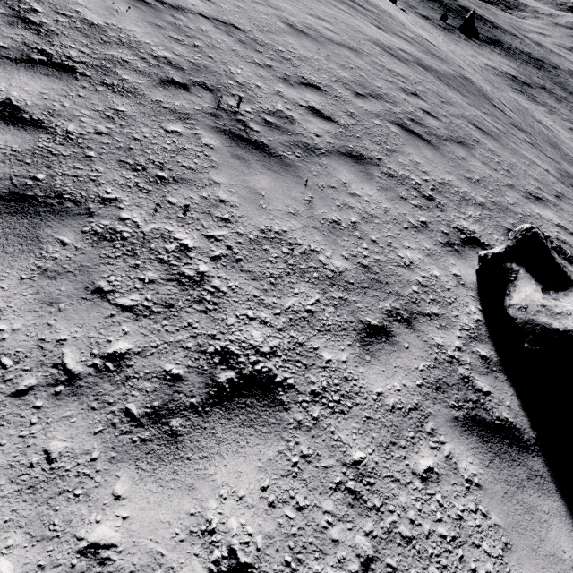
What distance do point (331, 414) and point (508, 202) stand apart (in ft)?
20.1

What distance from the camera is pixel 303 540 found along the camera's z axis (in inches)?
64.0

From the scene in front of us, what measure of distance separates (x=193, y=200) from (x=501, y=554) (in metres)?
3.70

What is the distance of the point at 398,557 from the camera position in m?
1.74

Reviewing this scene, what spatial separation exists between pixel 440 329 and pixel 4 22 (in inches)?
237

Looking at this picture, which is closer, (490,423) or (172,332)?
(172,332)

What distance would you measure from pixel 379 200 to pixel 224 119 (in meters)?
2.39

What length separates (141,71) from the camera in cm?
376

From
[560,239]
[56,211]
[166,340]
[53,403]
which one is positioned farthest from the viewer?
[560,239]

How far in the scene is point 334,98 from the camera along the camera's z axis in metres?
5.59

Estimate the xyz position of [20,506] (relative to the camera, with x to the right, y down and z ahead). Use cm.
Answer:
(-124, 103, 134)

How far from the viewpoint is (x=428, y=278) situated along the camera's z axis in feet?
11.4

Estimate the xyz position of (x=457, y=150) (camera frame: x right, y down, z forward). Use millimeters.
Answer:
(3825, -3042, 6426)

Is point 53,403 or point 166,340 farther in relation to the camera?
point 166,340

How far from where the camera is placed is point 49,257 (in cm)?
203

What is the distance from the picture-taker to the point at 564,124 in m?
49.4

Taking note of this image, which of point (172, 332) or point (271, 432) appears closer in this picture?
point (271, 432)

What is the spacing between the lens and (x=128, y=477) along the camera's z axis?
152cm

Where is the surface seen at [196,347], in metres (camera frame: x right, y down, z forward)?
(-0.64, 0.44, 2.04)

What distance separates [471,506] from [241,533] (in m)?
1.68

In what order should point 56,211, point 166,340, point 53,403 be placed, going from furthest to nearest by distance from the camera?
point 56,211 → point 166,340 → point 53,403

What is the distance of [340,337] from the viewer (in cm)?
253

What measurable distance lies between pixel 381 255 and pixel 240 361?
2.18m
